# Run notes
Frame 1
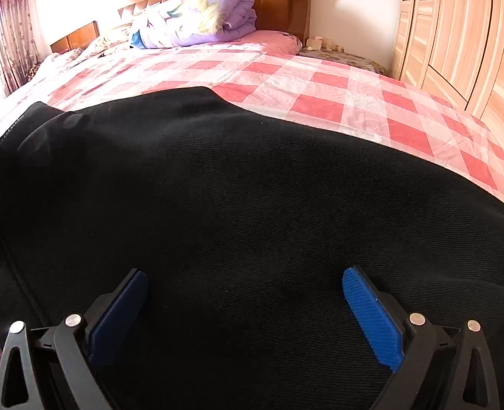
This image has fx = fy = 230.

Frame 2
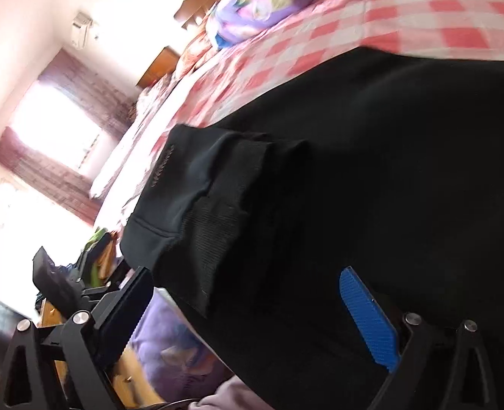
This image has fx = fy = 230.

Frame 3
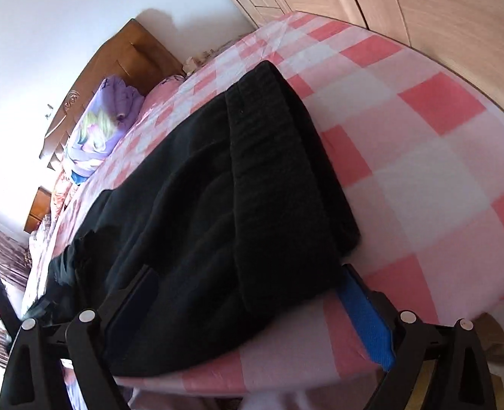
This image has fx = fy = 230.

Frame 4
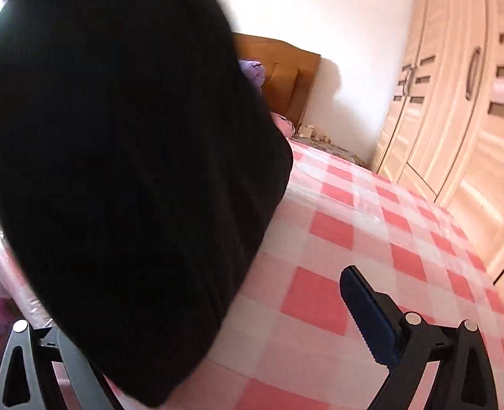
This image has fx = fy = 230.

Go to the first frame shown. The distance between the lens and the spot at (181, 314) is 9.7 cm.
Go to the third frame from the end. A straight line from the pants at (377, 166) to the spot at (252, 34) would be 129.8 cm long.
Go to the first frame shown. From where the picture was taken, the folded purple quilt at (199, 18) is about 85.8 cm away.
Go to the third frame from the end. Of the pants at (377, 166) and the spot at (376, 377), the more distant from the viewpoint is the pants at (377, 166).
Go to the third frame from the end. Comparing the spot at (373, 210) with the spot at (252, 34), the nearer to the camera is the spot at (373, 210).
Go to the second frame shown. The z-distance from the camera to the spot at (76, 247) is 333.0 cm.
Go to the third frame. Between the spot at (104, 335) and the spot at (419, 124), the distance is 20.1 cm.
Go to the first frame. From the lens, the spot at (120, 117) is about 19.3 cm away.
